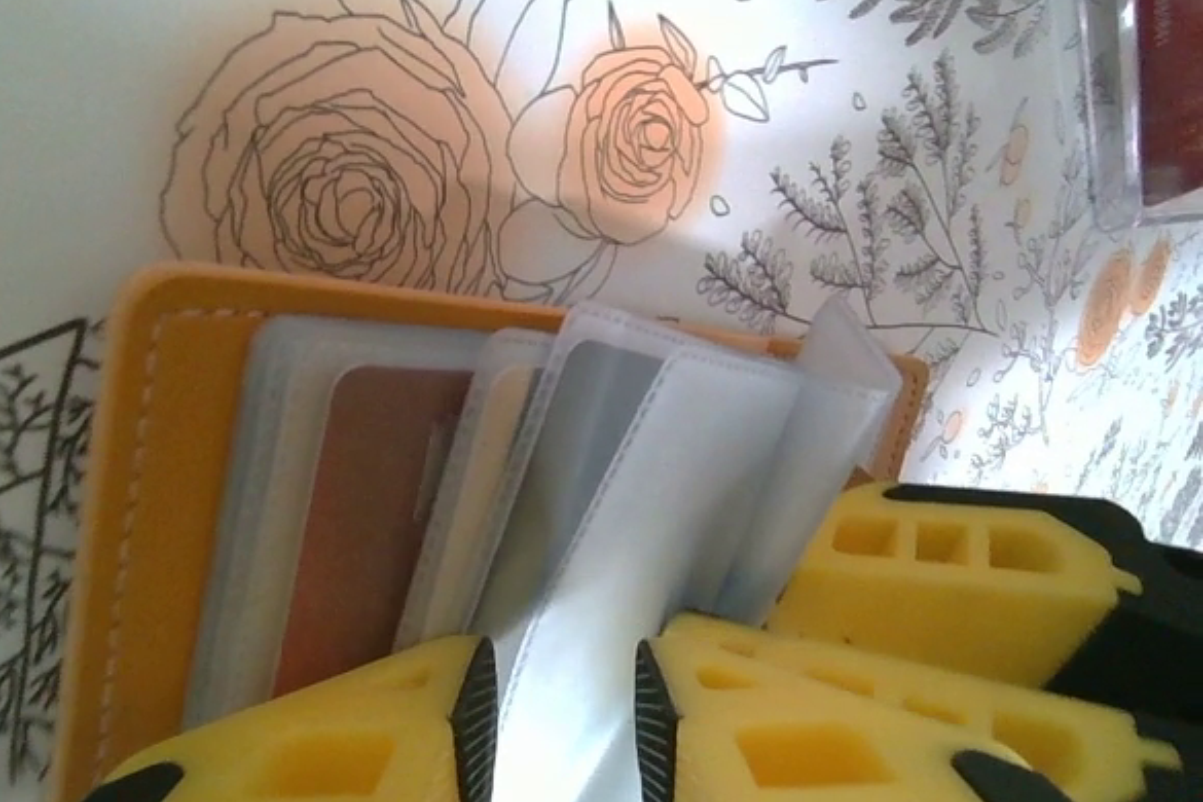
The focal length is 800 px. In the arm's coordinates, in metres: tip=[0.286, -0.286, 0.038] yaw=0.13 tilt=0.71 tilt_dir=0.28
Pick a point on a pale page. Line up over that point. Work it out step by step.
Pale page: at (669, 504)
Going straight down, the gripper lands at: (512, 629)
Error right in the image ≈ 0.023 m
Error up in the image ≈ 0.012 m
Image right, in the arm's axes = (cos(yaw), sin(yaw)) = (cos(0.13), sin(0.13)) = (0.992, 0.130)
Image up, in the arm's axes = (-sin(yaw), cos(yaw)) = (-0.130, 0.992)
Move = error right · image right + error up · image up = 0.023 · (0.992, 0.130) + 0.012 · (-0.130, 0.992) = (0.021, 0.015) m
Target = tip + move = (0.286, -0.286) + (0.021, 0.015) = (0.307, -0.271) m
Distance to move = √(0.021² + 0.015²) = 0.026 m
Lined up to begin with (within 0.02 m)? 0.026 ≥ 0.02, so no
